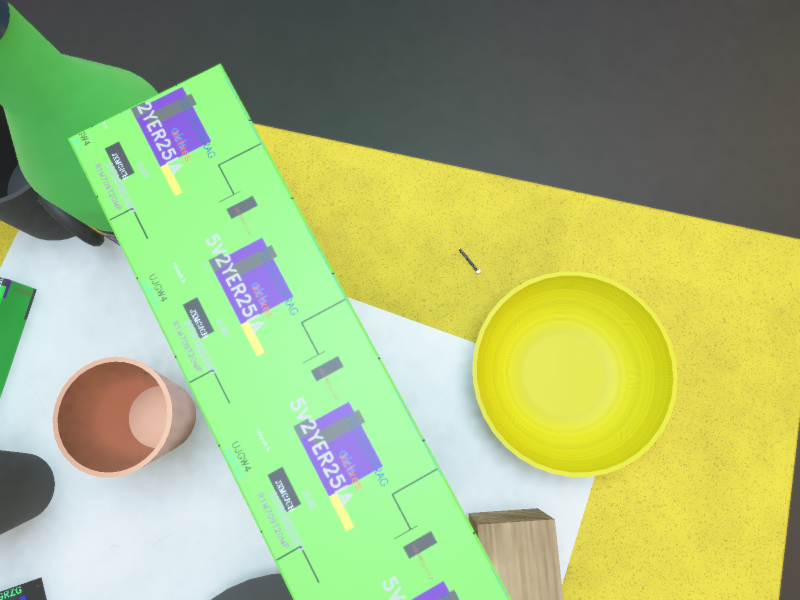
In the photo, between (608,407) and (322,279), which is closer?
(322,279)

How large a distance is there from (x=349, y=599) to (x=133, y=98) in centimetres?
23.9

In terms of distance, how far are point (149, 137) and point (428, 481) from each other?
5.51 inches

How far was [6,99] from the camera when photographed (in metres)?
0.256

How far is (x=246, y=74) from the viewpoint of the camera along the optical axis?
1.538 metres

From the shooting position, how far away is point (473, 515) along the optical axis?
18.16 inches

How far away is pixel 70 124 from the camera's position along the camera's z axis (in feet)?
0.916

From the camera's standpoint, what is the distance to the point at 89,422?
0.433 metres

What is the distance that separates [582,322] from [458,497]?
0.513 feet

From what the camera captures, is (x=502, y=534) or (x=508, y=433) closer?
(x=502, y=534)

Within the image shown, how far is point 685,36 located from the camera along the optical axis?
155.9cm

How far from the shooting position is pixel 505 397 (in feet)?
1.572

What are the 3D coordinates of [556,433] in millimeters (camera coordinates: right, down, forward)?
(112, 96, 477)

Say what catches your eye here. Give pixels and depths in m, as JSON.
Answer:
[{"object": "box", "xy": [278, 355], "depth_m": 0.203}]

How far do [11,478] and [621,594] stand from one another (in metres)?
0.411

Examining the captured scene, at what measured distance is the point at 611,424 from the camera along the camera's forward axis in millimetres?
475

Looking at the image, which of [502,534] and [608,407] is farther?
[608,407]

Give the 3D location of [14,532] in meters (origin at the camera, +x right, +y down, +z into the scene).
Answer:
(-0.273, 0.165, 0.471)
